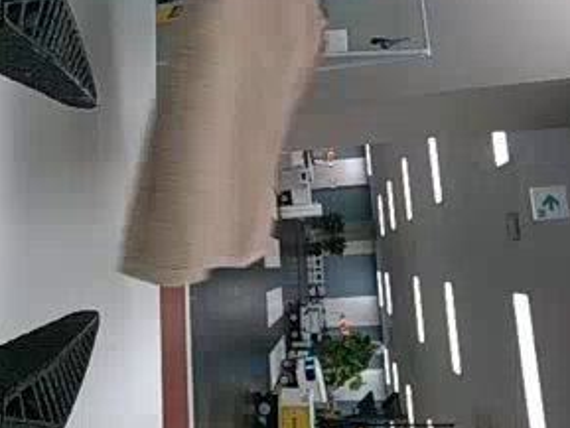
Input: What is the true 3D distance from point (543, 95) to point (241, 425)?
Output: 13.1 feet
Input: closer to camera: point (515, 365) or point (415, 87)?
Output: point (415, 87)
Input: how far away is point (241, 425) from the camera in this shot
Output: 14.6 feet
